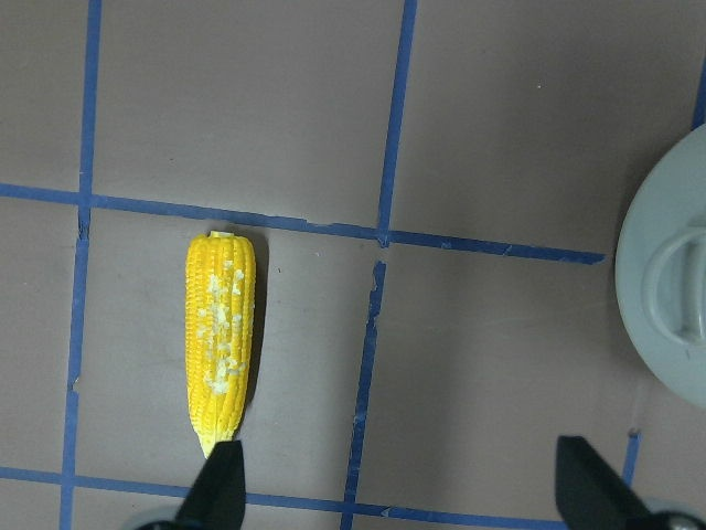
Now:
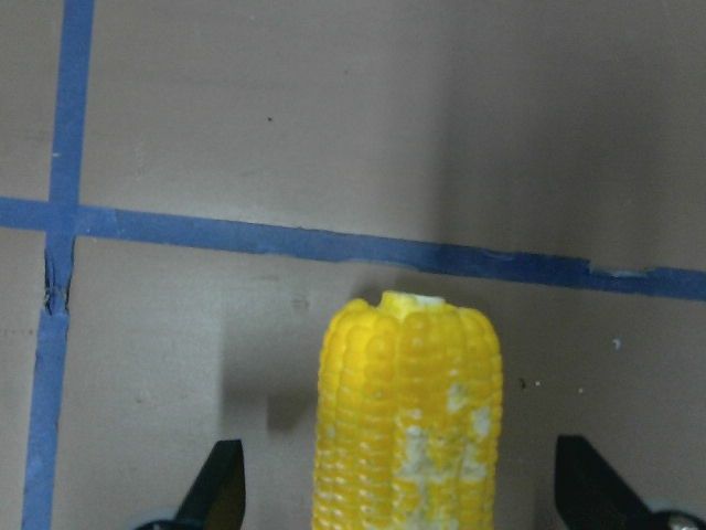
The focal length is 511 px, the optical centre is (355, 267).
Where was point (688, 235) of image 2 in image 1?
[346, 210]
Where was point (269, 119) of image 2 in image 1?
[171, 159]
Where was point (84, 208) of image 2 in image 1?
[94, 195]
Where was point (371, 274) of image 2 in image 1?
[214, 224]
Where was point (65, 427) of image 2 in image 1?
[88, 286]
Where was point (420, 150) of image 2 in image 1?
[234, 173]
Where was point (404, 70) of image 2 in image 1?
[227, 139]
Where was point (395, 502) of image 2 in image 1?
[207, 300]
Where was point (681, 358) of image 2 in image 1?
[344, 260]
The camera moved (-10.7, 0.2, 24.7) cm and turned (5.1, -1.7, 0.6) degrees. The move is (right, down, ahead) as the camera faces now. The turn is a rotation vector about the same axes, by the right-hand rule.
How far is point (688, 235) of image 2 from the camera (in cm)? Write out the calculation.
Match in image 1: (346, 210)
Lens distortion: small
Without the rotation = (346, 210) rotated by (-5.1, 1.7, -0.6) degrees = (361, 256)
Parallax in x = 361 − 688 = -327 px
Pixels from centre = 361 − 355 = 6 px
Depth = (focal length × move right − pixels from centre × move ahead) ÷ parallax = (511 × (-10.7) − 6 × 24.7) ÷ (-327) = (-5467.7 − 148.2) ÷ (-327) = -5615.9 ÷ (-327) = 17.2 cm
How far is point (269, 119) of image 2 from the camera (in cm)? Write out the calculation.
Match in image 1: (171, 159)
Lens distortion: small
Without the rotation = (171, 159) rotated by (-5.1, 1.7, -0.6) degrees = (190, 208)
Parallax in y = 208 − 119 = 89 px
Pixels from centre = 208 − 267 = -59 px
Depth = (focal length × move down − pixels from centre × move ahead) ÷ parallax = (511 × 0.2 − (-59) × 24.7) ÷ 89 = (102.2 − (-1457.3)) ÷ 89 = 1559.5 ÷ 89 = 17.5 cm
